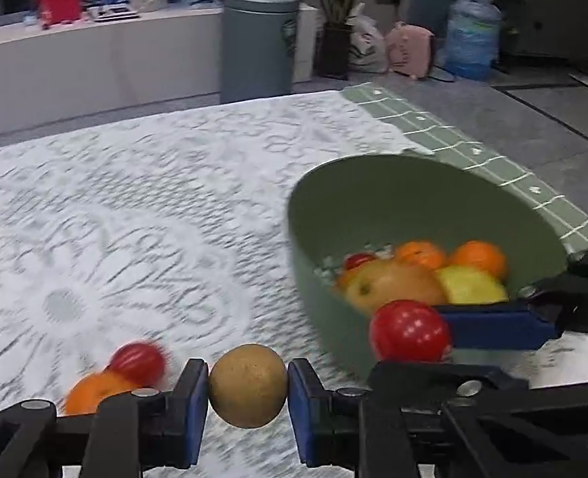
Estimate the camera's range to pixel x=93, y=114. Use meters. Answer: 1.558
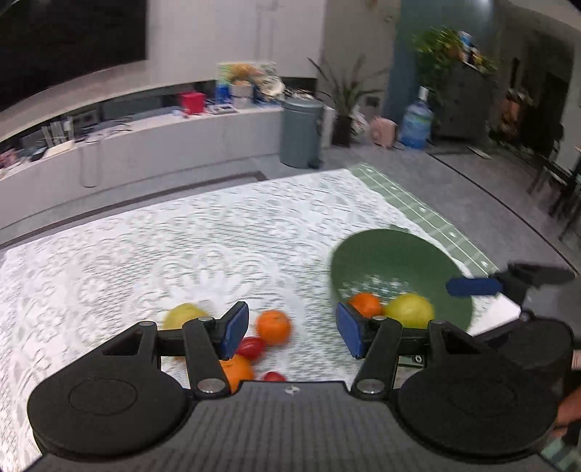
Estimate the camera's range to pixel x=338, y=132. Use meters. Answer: 1.918
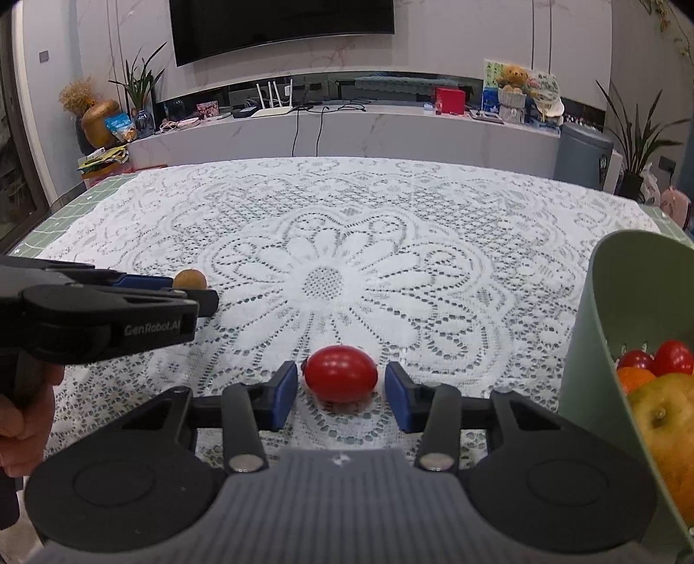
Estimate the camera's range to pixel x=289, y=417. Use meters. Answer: 0.154
